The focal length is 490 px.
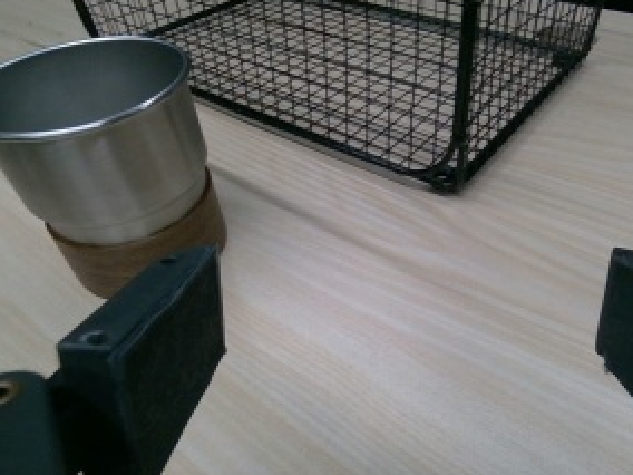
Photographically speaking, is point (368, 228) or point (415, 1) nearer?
point (368, 228)

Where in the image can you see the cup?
(96,152)

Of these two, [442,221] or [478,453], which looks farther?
[442,221]

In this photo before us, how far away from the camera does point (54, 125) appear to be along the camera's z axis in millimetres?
219

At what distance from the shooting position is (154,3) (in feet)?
1.663

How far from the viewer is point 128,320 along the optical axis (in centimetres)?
6.9

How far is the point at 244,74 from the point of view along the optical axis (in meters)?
0.363

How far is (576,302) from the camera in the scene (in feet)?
0.624

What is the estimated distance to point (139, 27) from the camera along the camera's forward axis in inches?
18.24

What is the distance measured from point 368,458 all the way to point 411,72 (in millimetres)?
273

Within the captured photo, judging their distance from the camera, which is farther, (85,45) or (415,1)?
(415,1)

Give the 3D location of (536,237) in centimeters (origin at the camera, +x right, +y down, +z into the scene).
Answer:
(10.3, 0.0, 21.9)

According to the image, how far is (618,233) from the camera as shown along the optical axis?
21.6 centimetres

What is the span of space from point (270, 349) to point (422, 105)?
19.6 centimetres

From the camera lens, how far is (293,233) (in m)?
0.238

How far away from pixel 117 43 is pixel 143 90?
21mm

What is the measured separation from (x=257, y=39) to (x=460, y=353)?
1.084 feet

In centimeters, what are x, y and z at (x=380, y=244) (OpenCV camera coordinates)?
(3.0, 0.3, 22.6)
